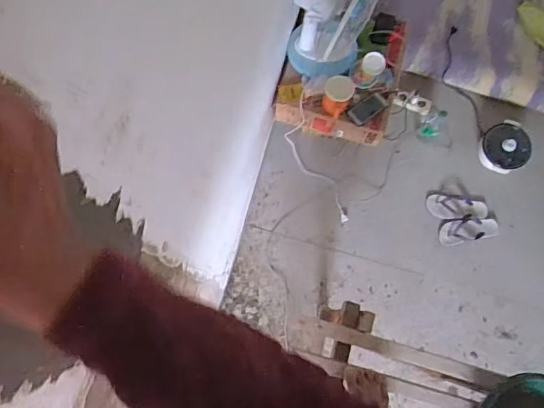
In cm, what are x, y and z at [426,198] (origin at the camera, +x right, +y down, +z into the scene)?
(64.4, -2.4, 207.4)

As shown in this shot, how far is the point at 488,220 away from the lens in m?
2.112

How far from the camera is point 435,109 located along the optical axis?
207.7 centimetres

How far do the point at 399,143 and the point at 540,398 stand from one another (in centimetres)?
111.8

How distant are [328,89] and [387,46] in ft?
0.807

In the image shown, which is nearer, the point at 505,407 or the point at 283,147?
the point at 505,407

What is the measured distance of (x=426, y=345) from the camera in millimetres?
2125

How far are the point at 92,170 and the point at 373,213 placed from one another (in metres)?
1.680

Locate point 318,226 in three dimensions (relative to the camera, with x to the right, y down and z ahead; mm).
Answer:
(195, 97, 2097)

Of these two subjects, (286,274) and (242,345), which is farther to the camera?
(286,274)

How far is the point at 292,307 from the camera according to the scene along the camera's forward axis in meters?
2.033

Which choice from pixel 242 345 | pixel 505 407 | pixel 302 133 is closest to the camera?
pixel 242 345

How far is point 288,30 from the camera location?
1.775 m

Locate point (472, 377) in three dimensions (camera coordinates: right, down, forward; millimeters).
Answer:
(493, 428, 1234)

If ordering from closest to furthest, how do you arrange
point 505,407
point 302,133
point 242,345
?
point 242,345 → point 505,407 → point 302,133

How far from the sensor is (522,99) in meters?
1.967

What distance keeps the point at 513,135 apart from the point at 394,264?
0.665m

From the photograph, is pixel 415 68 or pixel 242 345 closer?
pixel 242 345

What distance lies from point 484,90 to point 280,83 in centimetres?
83.1

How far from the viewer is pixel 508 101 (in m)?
1.996

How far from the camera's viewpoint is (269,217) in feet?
6.925

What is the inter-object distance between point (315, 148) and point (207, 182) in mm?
1050

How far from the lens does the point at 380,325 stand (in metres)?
2.148
